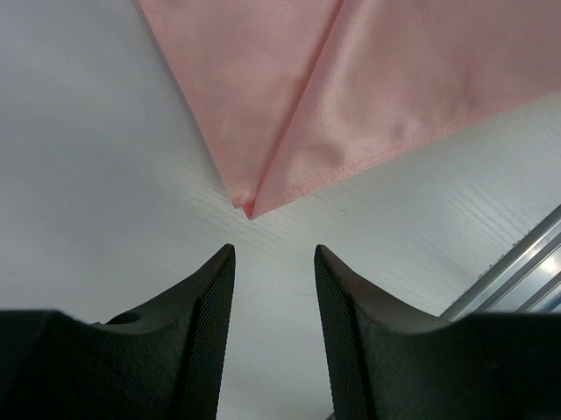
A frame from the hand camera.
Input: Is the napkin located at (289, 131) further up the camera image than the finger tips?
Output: yes
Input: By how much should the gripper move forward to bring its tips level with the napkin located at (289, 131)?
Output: about 3.0in
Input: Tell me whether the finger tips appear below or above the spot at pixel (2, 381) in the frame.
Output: above
